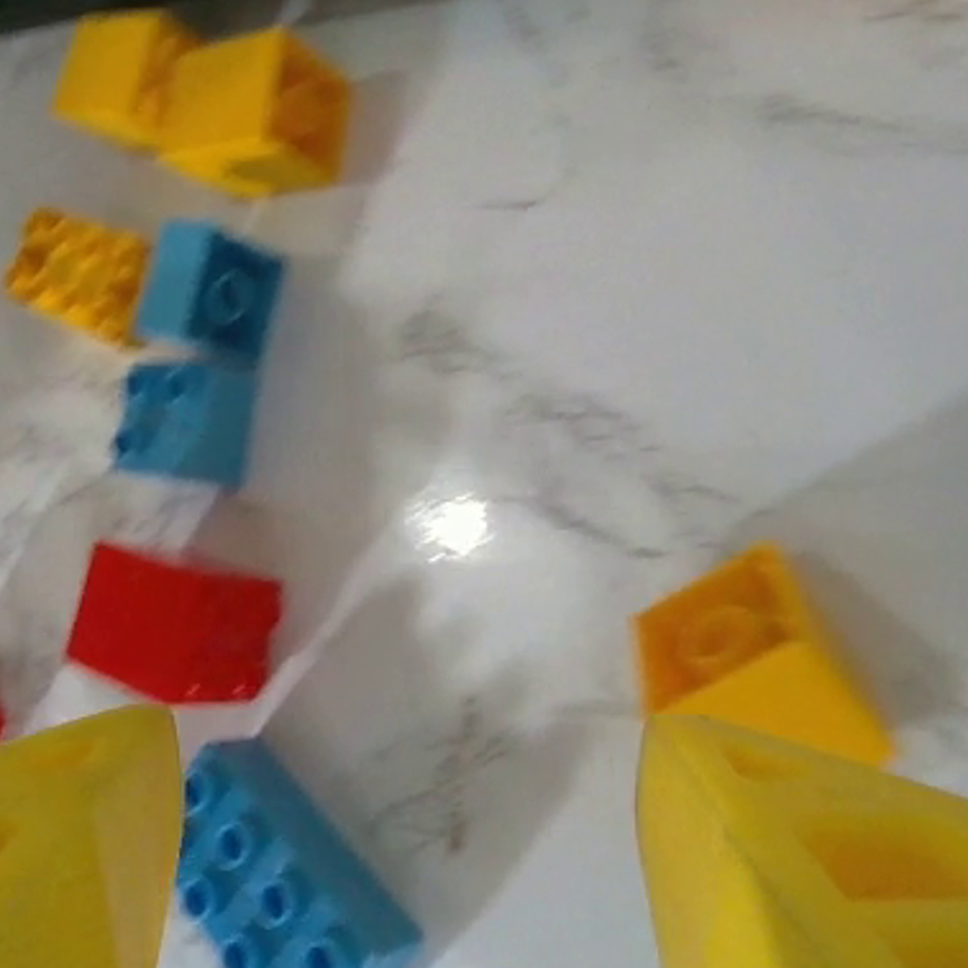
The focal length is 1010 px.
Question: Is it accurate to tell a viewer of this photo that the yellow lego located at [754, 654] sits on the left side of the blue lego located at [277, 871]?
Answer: no

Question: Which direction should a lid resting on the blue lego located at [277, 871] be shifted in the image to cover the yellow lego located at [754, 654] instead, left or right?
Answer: right

